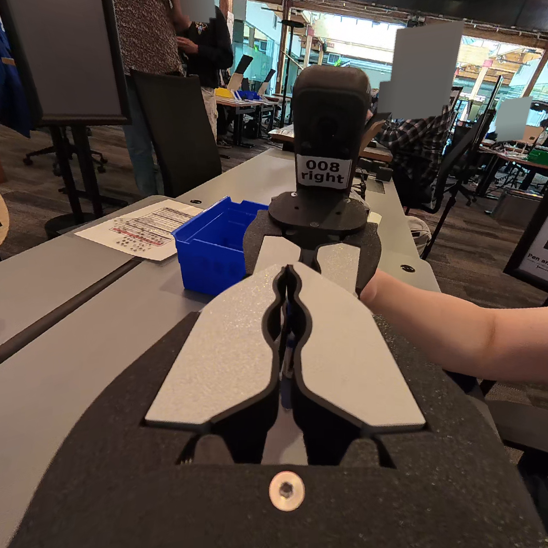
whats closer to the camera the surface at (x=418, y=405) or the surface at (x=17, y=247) The surface at (x=418, y=405)
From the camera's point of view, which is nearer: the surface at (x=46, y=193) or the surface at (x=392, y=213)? The surface at (x=392, y=213)
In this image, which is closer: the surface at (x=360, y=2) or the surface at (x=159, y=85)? The surface at (x=159, y=85)
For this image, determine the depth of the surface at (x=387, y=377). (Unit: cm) 7.2 cm
